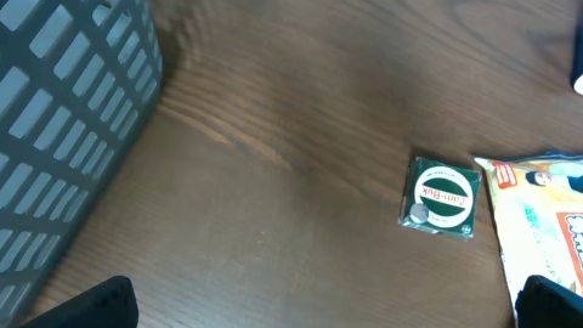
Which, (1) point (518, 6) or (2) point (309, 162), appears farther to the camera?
(1) point (518, 6)

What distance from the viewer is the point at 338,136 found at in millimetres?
389

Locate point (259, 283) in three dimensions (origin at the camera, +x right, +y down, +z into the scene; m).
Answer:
(-0.027, 0.104, 0.348)

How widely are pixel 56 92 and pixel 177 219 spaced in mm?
169

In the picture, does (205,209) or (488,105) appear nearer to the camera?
(205,209)

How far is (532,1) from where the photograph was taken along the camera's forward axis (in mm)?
444

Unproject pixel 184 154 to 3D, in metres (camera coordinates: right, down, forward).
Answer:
(-0.099, -0.009, 0.378)

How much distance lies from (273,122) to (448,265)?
215mm

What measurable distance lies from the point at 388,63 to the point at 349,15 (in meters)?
0.07

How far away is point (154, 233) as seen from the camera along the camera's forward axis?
14.09 inches

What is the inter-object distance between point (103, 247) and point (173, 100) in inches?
5.80

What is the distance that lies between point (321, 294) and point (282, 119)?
168 mm

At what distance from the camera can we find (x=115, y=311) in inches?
3.67

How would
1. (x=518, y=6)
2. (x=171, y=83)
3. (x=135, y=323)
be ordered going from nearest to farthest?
(x=135, y=323) < (x=171, y=83) < (x=518, y=6)

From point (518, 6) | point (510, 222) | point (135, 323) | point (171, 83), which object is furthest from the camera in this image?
point (518, 6)

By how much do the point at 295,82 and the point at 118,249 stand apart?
226mm

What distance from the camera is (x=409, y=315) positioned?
344 mm

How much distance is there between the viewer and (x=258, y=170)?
0.38m

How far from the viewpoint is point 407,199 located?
0.35 meters

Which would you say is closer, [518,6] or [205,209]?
[205,209]

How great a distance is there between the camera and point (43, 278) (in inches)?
12.43

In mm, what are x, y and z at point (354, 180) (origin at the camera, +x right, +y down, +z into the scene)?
(61, 16, 377)

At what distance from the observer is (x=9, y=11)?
0.543 feet
